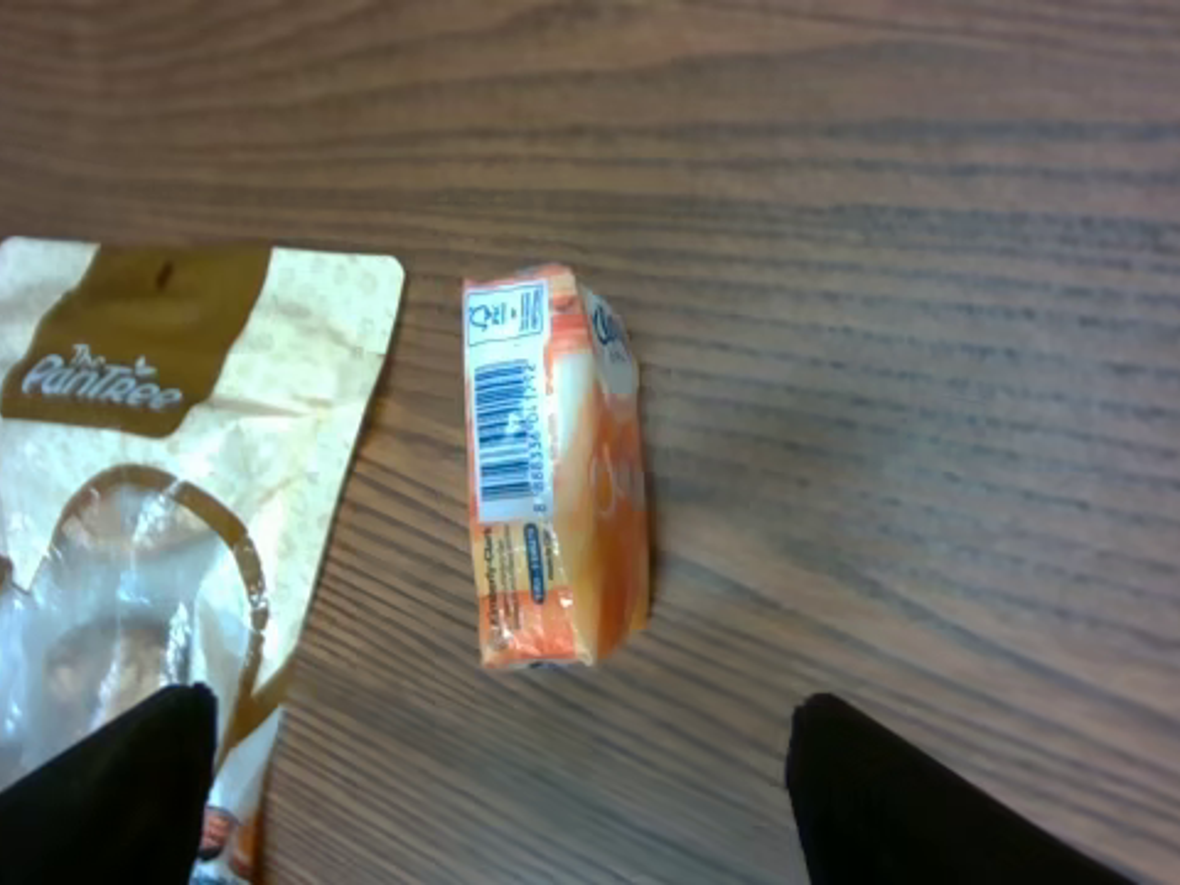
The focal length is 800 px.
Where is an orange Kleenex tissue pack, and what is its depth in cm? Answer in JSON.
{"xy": [559, 524], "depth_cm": 14.4}
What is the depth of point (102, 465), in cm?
21.4
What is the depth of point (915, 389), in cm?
17.5
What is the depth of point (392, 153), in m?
0.23
